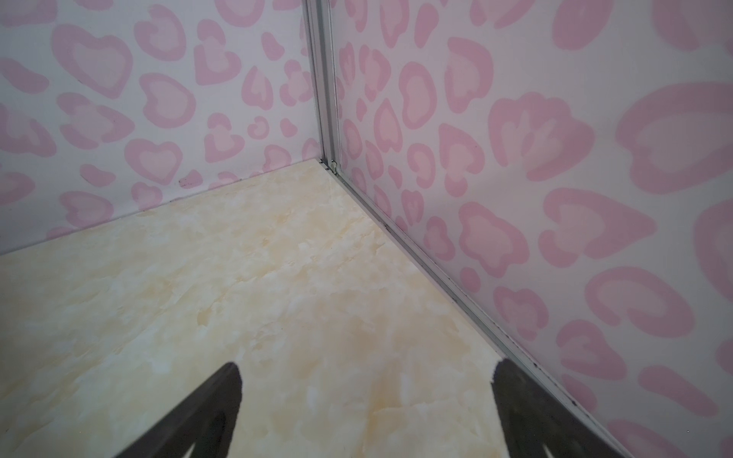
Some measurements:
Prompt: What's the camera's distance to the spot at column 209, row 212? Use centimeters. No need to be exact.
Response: ~41 cm.

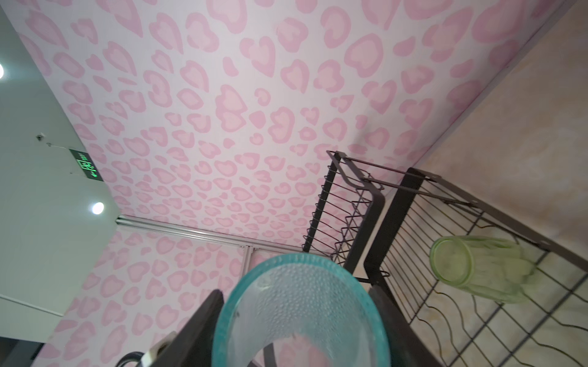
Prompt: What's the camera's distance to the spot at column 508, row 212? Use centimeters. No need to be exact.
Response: ~32 cm.

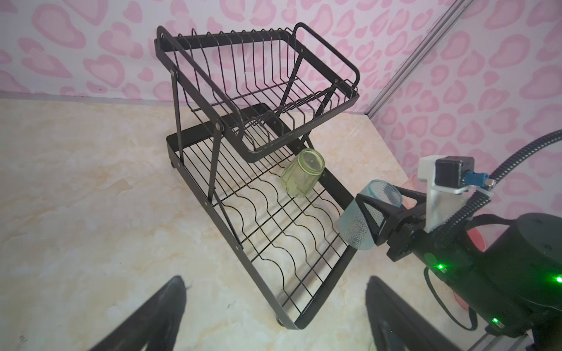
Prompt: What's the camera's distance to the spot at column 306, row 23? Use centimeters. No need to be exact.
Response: ~50 cm.

